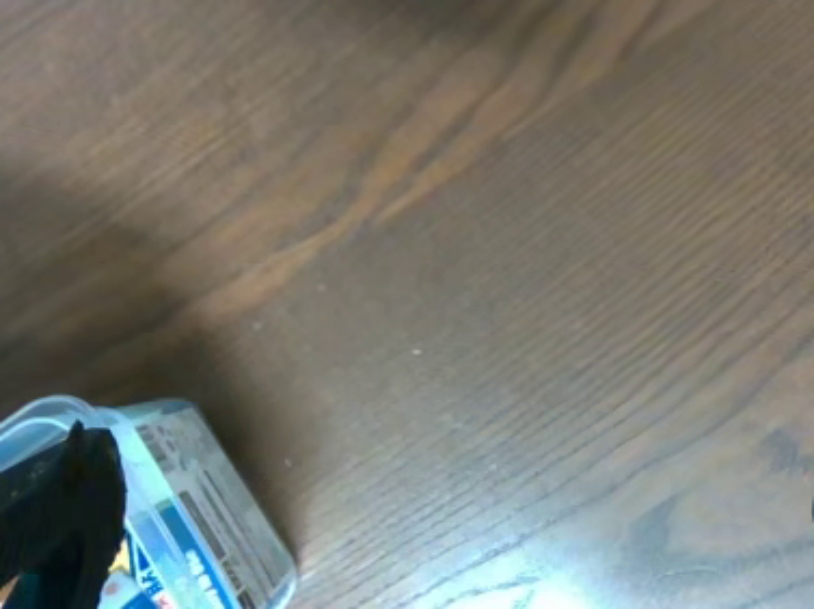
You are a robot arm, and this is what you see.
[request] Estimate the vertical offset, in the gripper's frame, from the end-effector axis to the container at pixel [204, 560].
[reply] Down by 15.8 cm.
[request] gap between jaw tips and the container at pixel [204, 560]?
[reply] 22.5 cm.
